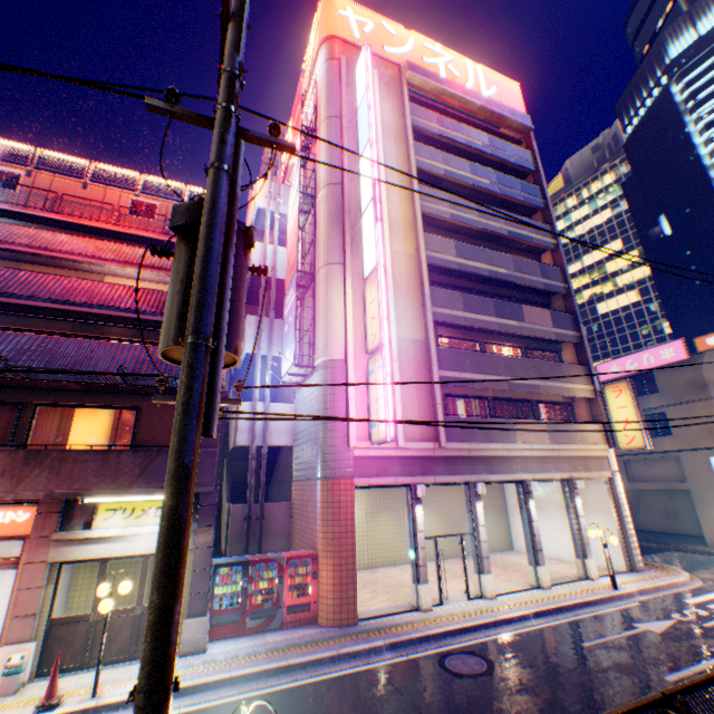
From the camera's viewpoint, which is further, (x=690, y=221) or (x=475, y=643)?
(x=690, y=221)

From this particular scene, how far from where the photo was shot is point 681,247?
160 ft

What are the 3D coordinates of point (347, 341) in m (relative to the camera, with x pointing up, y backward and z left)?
(0.61, -14.40, 0.38)

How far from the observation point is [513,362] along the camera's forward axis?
58.3 feet

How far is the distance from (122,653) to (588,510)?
817 inches

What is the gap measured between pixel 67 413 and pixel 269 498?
1374 centimetres

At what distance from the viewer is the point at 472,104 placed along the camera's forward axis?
921 inches

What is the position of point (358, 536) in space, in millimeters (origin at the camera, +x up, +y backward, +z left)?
(-9898, -19734, -93)

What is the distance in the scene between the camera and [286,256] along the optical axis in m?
20.8

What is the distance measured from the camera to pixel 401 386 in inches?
593

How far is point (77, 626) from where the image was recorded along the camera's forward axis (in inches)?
366

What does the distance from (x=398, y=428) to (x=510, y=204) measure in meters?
18.1

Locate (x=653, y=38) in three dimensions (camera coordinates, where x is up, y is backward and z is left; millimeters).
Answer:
(56459, -63281, -52504)

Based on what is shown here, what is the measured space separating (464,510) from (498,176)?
21194 millimetres

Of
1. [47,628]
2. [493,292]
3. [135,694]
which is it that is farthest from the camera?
[493,292]

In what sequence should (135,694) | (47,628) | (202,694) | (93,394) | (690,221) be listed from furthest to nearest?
(690,221) > (93,394) > (47,628) > (202,694) > (135,694)

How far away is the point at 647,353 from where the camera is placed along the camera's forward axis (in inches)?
1024

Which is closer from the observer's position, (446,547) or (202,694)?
(202,694)

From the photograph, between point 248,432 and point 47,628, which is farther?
point 248,432

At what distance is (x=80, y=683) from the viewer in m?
8.52

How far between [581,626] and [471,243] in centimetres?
1846

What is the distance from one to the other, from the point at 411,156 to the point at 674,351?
22.1 m

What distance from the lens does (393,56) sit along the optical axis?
2241 centimetres
